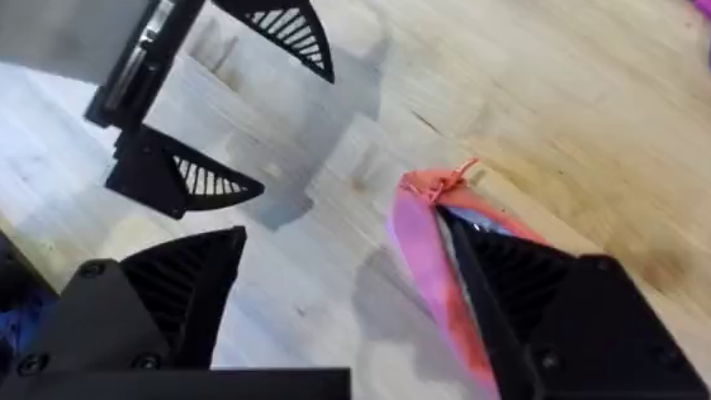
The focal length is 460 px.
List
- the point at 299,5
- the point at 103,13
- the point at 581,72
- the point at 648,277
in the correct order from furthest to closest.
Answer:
the point at 581,72
the point at 648,277
the point at 299,5
the point at 103,13

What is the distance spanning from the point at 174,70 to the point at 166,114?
4.9 centimetres

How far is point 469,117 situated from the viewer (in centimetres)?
42.1

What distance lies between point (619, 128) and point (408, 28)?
20.6 centimetres

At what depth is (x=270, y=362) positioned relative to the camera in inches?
17.10

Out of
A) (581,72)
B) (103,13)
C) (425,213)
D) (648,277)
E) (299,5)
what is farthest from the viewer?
(581,72)

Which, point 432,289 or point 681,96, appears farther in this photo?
point 681,96

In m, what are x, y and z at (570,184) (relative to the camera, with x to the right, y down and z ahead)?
(0.182, -0.014, 0.397)

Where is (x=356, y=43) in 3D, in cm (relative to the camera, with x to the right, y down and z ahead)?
(0.1, -15.3, 45.2)

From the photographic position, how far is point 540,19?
418mm

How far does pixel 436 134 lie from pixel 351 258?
0.138m

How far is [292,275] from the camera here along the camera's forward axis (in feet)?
1.440

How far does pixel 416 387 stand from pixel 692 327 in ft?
0.730

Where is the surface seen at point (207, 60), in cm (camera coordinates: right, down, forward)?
(-15.6, -14.8, 48.4)

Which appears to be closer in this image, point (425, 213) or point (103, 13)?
point (103, 13)

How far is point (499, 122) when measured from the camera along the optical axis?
0.415m

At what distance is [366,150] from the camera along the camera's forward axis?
43.7cm

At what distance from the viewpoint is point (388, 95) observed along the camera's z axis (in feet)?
1.440

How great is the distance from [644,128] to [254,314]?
1.251ft

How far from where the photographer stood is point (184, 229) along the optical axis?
46.8 cm

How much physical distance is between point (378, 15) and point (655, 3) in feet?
0.787

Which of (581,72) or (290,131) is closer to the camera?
(581,72)

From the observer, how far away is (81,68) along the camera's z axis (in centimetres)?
25.2
